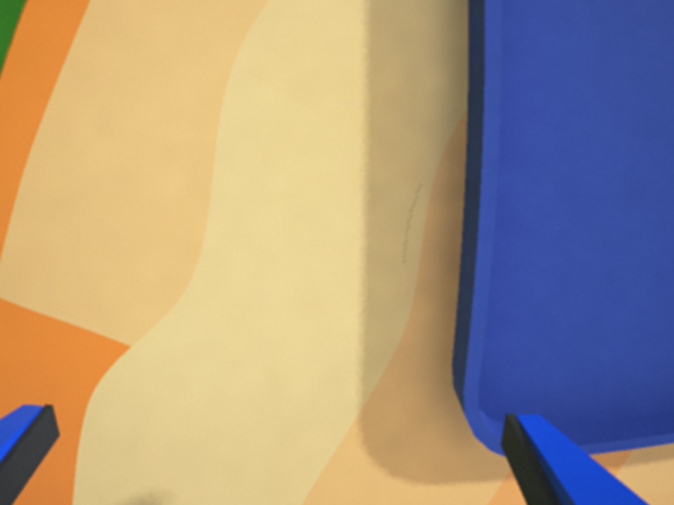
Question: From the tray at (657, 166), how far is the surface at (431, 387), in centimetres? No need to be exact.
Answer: Approximately 9 cm.

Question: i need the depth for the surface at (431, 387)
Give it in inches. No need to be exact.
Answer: Somewhere near 6 in.

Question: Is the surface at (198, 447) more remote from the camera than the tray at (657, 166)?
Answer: yes

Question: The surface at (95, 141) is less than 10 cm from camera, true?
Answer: no

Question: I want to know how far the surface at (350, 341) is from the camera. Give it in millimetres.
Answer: About 154 mm.

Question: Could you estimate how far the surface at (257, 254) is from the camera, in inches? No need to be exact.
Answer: I'd estimate 6 in.

